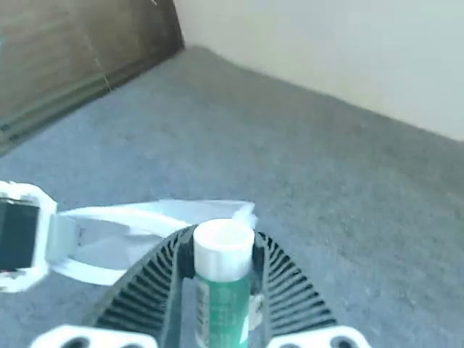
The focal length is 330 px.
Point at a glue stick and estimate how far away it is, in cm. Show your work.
Location: (222, 241)
Opposite edges: (196, 283), (250, 283)
Span in the image = 250 - 196 = 54 px
True span ≈ 1.9 cm
Distance = focal length · true span / span in the image = 330 · 1.9 / 54 = 11.6 cm
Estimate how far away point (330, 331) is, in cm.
7.6
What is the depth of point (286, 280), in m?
0.10
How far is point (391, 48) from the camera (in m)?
0.42
